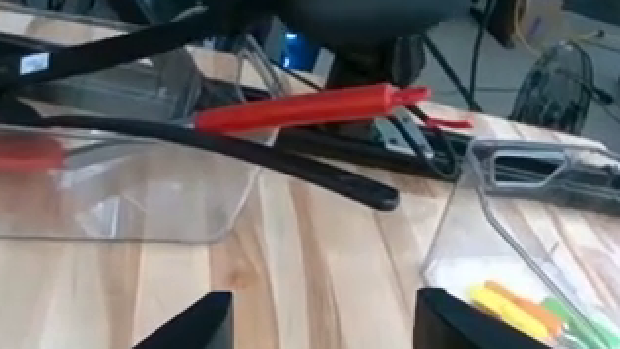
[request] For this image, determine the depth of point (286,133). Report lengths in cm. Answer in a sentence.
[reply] That's 58.2 cm.
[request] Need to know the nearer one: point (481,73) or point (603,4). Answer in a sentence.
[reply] Point (481,73) is nearer the lens.
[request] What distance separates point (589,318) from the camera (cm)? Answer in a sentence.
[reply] Point (589,318) sits about 49.8 cm away.
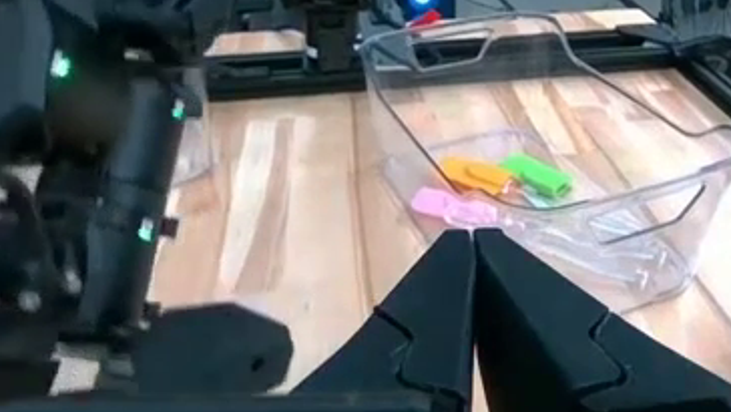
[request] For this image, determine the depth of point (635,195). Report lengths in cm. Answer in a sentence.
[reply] That's 48.2 cm.
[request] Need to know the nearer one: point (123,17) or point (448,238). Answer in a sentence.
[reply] Point (448,238) is nearer the lens.
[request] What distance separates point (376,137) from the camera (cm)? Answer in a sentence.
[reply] Point (376,137) sits about 58.6 cm away.
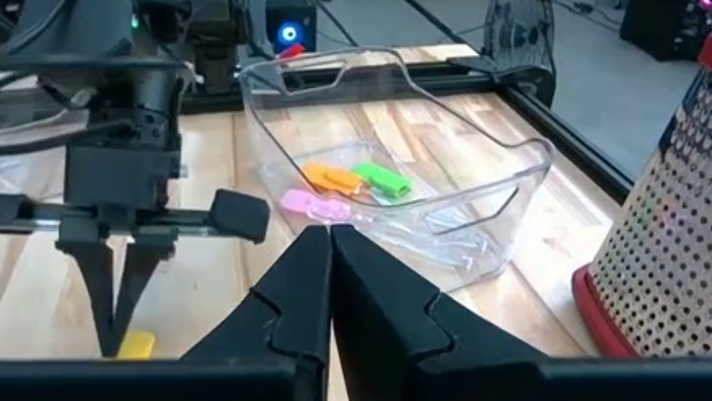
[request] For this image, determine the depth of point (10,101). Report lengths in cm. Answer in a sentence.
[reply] That's 58.8 cm.
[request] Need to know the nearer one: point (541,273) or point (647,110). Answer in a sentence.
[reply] Point (541,273) is nearer the lens.
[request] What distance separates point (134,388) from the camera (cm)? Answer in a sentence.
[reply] Point (134,388) sits about 3.4 cm away.
